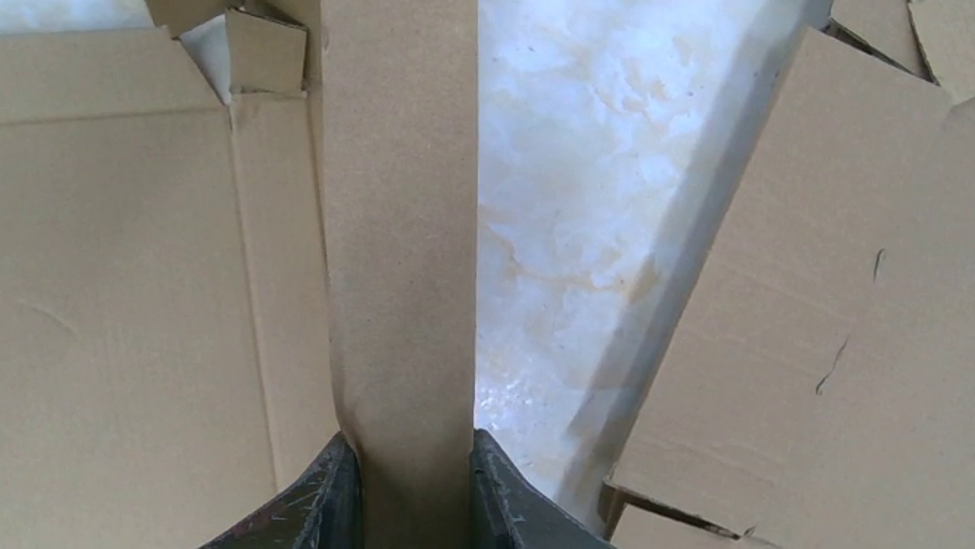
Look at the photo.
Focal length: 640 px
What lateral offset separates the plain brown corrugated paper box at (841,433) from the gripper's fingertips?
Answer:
160 mm right
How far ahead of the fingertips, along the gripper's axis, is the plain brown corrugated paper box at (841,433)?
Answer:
51 mm
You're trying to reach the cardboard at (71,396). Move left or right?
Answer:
left
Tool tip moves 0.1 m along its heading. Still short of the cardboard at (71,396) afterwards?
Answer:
no
